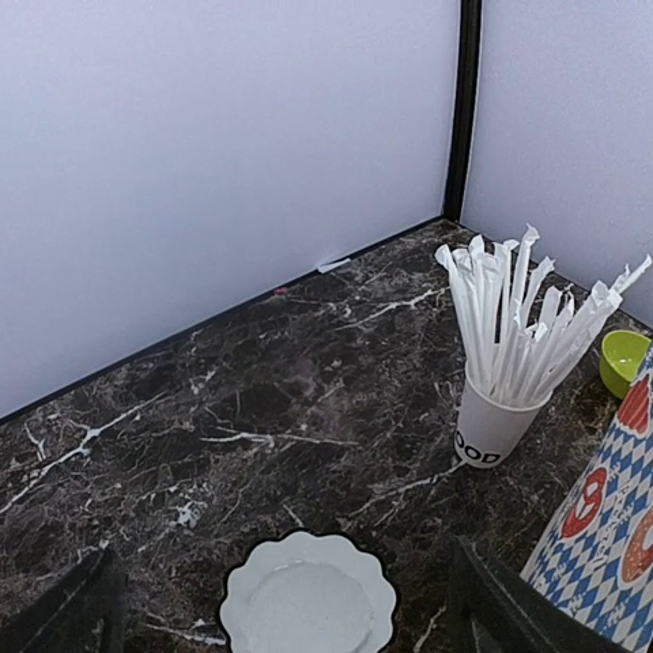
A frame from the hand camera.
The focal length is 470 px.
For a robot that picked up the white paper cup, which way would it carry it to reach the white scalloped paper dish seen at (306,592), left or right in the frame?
left
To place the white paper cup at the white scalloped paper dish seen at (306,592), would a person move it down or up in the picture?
down
